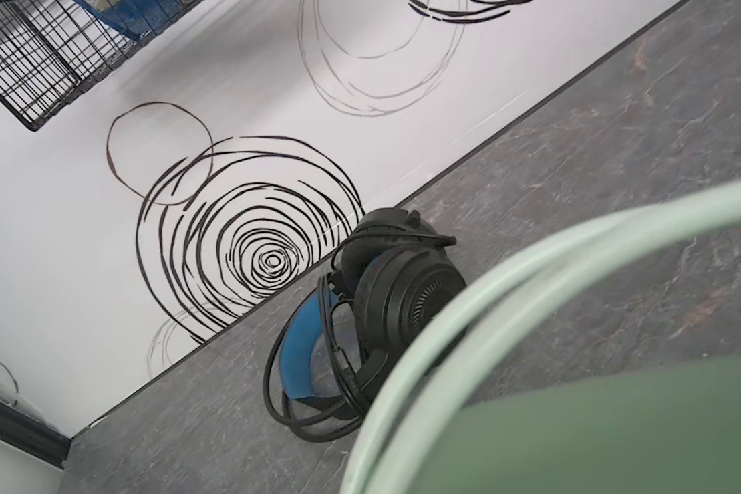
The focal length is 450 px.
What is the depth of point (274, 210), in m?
0.603
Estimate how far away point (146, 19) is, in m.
0.363
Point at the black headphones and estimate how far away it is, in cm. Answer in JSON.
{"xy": [397, 280], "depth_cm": 34.9}
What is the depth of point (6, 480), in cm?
61.5
